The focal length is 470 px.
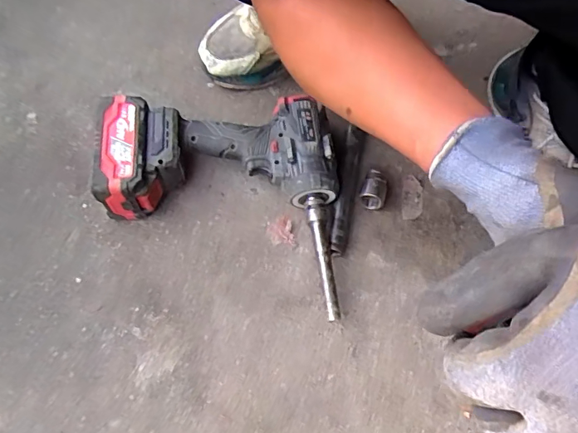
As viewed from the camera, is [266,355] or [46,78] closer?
[266,355]

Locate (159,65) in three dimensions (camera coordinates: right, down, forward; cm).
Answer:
(-15.8, -18.5, 56.8)

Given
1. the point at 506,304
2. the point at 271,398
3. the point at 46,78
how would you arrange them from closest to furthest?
the point at 506,304
the point at 271,398
the point at 46,78

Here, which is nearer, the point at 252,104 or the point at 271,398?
the point at 271,398

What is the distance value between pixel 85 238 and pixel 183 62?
24.4cm

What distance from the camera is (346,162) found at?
52.4 cm

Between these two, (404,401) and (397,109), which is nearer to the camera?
(397,109)

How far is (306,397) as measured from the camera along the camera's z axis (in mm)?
448

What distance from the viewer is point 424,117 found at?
291mm

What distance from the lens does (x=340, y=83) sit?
0.329 m

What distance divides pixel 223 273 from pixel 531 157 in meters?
0.324

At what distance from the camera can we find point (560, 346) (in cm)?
15.0

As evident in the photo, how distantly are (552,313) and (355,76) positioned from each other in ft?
0.694

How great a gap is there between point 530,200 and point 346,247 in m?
0.276

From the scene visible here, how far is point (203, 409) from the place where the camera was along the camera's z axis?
1.438ft

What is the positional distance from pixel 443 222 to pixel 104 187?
35.8 cm

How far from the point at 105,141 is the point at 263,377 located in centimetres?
27.5

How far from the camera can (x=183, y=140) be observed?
1.586 ft

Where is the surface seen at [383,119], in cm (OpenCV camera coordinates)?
(6.3, -6.5, 31.1)

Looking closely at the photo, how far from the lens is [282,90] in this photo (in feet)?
1.895

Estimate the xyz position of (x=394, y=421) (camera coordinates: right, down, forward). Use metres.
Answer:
(0.100, 0.195, 0.441)

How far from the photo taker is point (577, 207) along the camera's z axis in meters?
0.227

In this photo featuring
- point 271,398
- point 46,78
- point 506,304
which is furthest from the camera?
point 46,78
